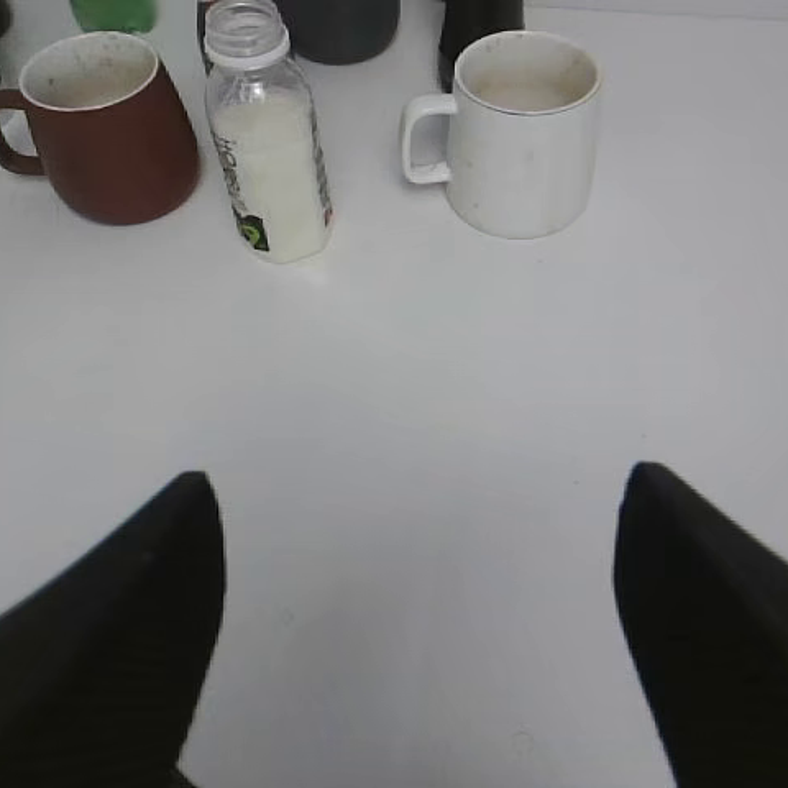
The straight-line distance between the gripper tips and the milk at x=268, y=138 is 12.6in.
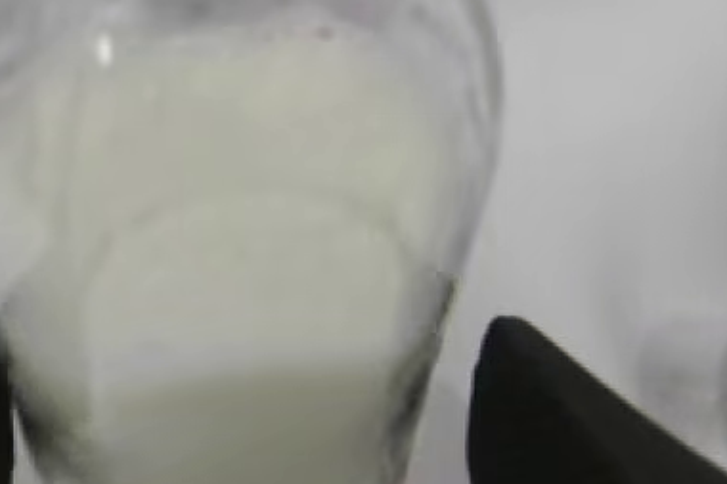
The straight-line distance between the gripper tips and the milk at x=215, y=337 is 1.5in.
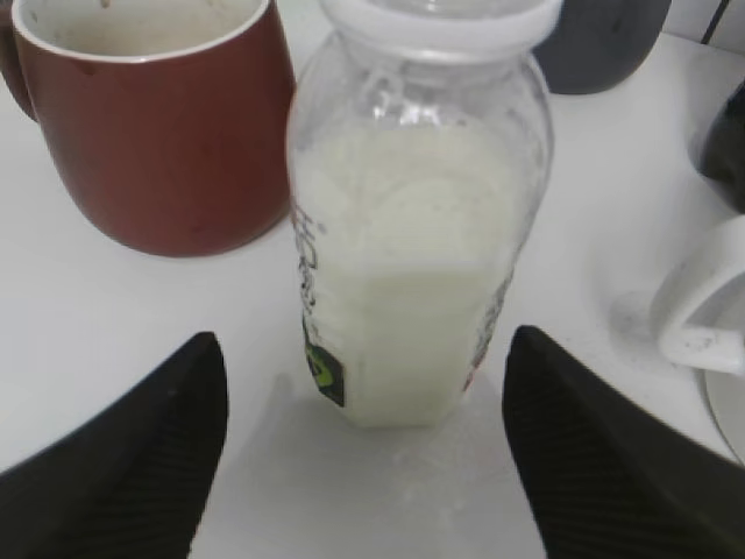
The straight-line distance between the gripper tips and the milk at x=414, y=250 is 1.2in.
